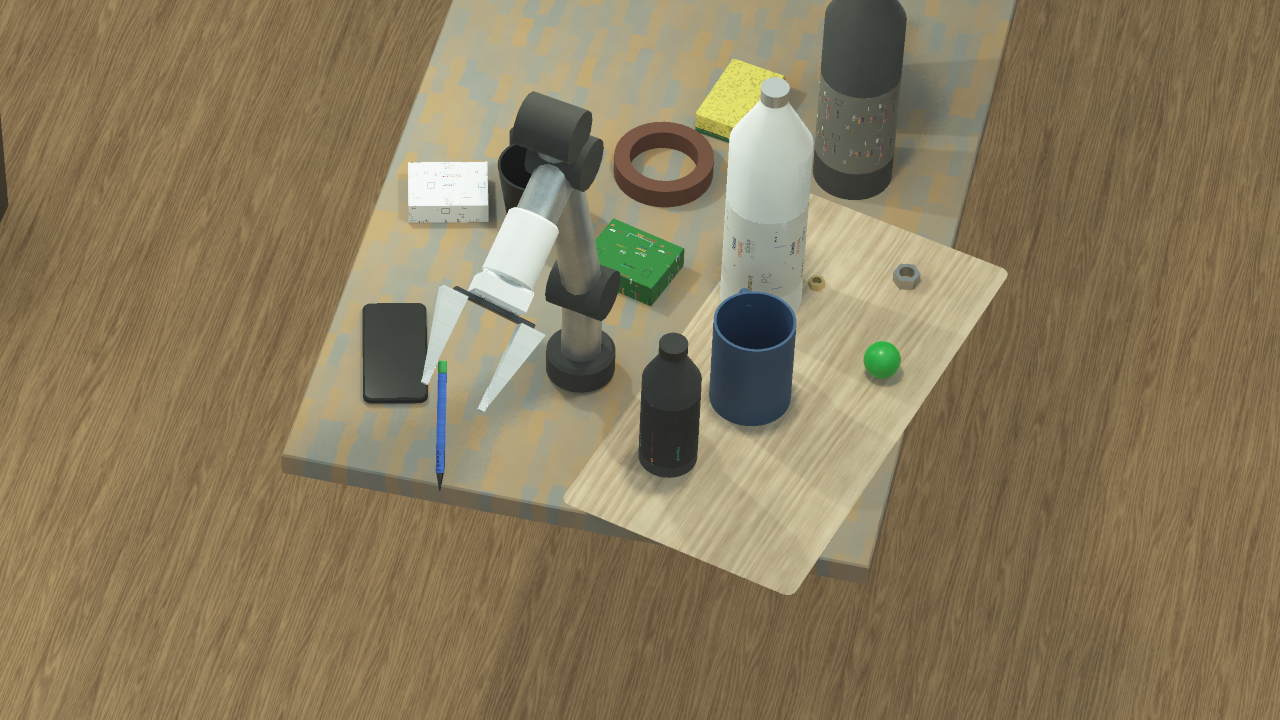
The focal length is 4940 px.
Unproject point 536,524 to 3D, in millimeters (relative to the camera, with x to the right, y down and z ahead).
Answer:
(-129, 205, 6152)

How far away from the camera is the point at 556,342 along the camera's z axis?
5.223 m

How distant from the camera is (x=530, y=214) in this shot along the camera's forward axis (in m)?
4.880

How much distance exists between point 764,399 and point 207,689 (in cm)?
108.1

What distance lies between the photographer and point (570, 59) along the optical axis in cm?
557.2

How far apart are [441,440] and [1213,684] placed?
4.875 feet

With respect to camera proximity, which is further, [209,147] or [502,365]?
[209,147]

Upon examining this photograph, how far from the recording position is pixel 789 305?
17.356 ft

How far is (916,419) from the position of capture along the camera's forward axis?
6293 millimetres

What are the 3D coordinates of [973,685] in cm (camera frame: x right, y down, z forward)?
(40.5, 39.5, 599.6)

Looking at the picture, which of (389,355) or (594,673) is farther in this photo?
(594,673)

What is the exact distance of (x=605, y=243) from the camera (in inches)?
210.03

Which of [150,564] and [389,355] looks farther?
[150,564]

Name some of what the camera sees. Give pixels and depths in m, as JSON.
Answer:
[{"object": "pen", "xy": [441, 421], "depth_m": 4.865}, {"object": "phone", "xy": [394, 353], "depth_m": 5.242}]

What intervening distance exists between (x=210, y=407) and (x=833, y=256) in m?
1.186

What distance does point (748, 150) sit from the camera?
512.9 cm

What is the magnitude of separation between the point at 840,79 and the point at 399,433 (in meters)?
0.616

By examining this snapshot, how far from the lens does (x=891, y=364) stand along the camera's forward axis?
522.4 centimetres
